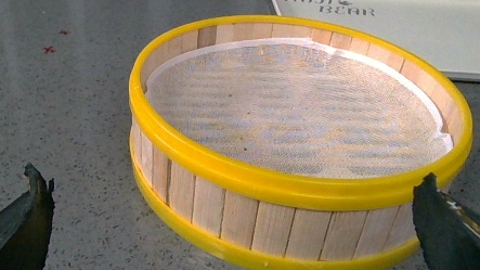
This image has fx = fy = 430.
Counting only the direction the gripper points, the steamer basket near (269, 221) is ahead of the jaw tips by 3.2 in.
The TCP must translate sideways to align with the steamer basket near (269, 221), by 1.2 in to the right.
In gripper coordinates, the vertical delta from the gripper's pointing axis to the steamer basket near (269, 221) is 3.4 in down.
